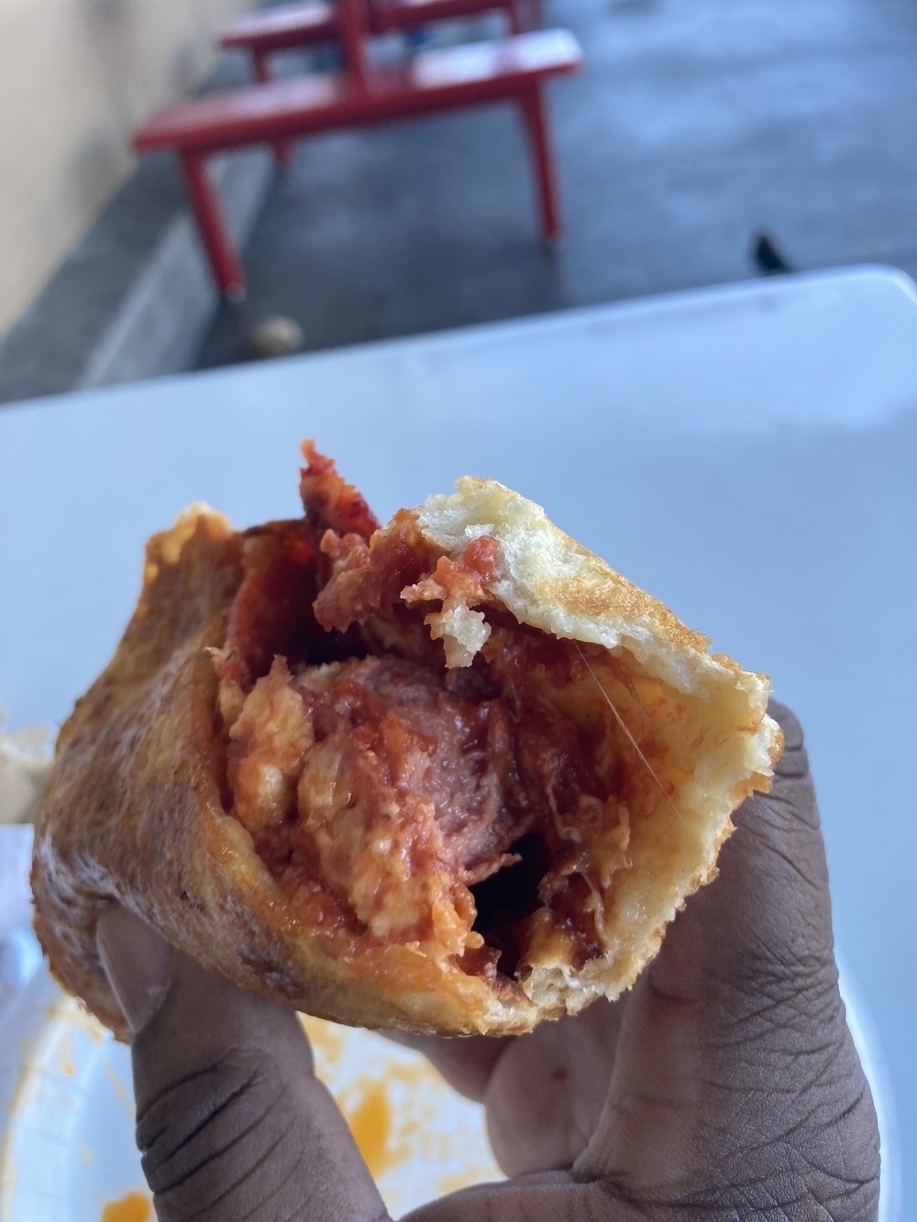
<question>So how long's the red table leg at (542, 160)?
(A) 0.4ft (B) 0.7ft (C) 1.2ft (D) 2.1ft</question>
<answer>(C)</answer>
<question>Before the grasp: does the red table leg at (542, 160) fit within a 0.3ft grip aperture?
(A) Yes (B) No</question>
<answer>(A)</answer>
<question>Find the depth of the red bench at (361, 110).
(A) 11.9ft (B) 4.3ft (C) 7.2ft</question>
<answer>(A)</answer>
